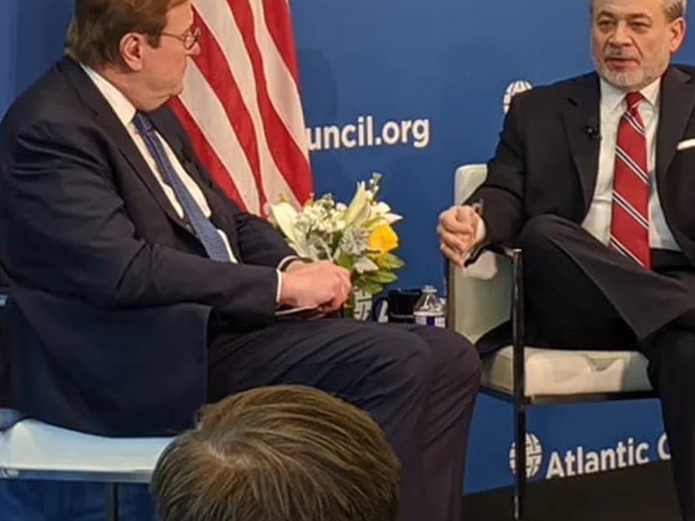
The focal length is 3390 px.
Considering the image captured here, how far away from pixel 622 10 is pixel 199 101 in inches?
44.4

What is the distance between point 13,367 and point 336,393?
0.68 metres

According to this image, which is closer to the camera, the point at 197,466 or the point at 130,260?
the point at 197,466

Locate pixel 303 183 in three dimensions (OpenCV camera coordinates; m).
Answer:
(-0.11, -0.20, 8.70)

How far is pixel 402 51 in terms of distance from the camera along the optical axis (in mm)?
9575

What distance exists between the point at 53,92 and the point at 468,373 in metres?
1.15

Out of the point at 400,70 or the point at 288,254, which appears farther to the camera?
the point at 400,70

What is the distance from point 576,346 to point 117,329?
186 cm

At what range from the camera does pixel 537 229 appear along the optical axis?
8263mm

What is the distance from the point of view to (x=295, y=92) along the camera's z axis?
8678 mm

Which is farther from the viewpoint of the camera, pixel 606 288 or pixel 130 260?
pixel 606 288

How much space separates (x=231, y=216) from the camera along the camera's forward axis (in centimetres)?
788

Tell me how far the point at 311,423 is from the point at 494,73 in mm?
6623

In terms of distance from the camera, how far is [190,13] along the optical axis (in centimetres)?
748

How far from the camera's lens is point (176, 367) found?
693 centimetres

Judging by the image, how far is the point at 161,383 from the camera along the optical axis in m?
6.95

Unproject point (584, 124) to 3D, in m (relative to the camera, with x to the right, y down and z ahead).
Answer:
(0.61, -0.35, 8.75)

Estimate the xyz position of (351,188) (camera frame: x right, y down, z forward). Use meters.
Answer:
(0.01, -0.20, 9.51)

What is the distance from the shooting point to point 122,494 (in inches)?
346

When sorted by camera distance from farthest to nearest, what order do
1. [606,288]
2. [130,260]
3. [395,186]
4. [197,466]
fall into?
[395,186] > [606,288] > [130,260] > [197,466]

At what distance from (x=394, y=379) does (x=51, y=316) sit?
736mm

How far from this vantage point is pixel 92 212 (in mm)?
6885

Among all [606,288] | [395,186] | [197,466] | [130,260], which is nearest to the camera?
[197,466]
